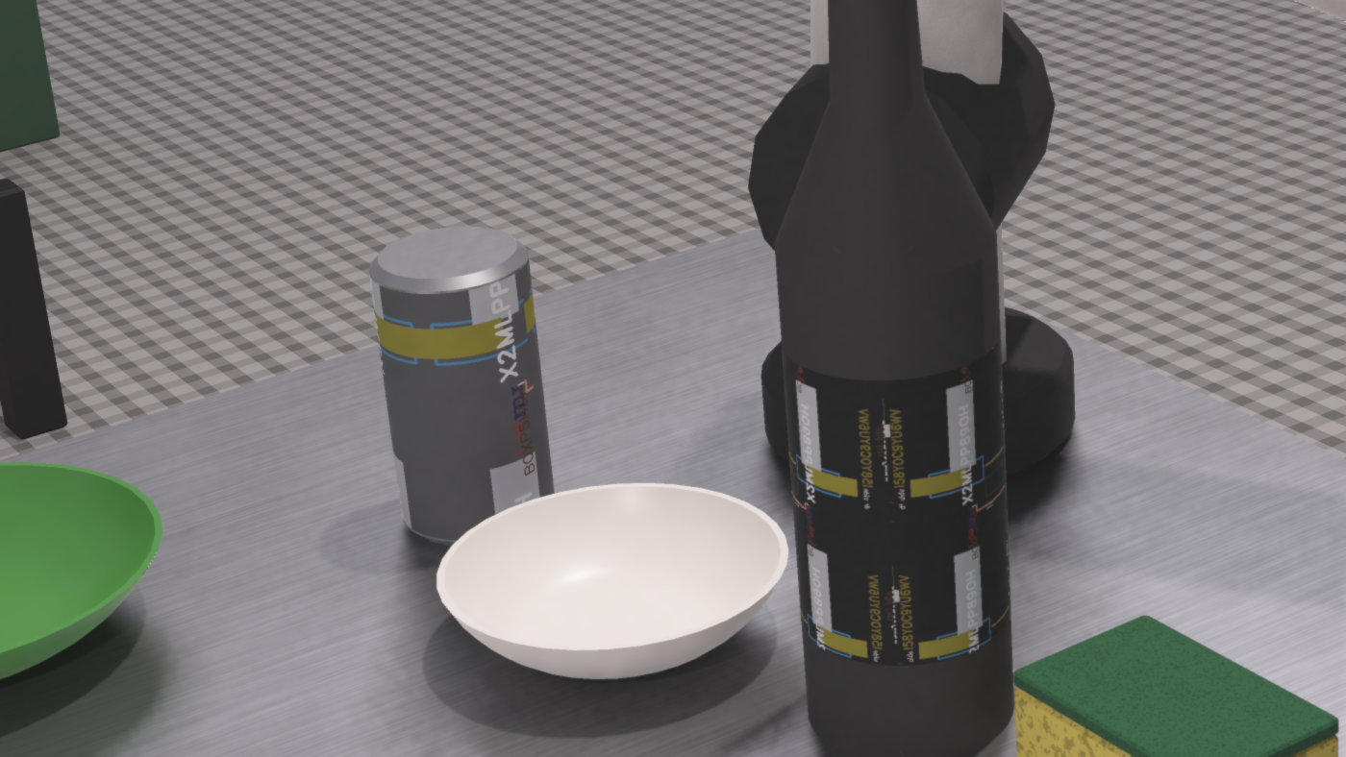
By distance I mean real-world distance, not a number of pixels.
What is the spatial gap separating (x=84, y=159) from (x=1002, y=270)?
8.631 ft

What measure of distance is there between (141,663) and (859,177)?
0.38m

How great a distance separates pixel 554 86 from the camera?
3.79 metres

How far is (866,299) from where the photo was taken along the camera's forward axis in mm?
936

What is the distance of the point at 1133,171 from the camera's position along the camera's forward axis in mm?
3323

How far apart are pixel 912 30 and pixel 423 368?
31.1cm

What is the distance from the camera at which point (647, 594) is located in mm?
1131

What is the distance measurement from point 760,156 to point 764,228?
3.2cm

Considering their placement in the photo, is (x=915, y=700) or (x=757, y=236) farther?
(x=757, y=236)

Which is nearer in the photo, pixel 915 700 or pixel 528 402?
pixel 915 700

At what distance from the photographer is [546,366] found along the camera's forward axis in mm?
1357

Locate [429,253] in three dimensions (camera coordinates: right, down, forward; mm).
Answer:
(-101, -52, 1168)

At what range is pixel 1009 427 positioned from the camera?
1.20m

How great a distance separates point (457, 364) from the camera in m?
1.15

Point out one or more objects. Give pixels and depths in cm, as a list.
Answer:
- can [461,378]: 115.5 cm

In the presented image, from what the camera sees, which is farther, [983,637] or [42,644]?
[42,644]

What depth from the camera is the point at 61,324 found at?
10.358 feet

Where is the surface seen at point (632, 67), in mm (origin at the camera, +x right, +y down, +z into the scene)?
(-56, -423, 3843)
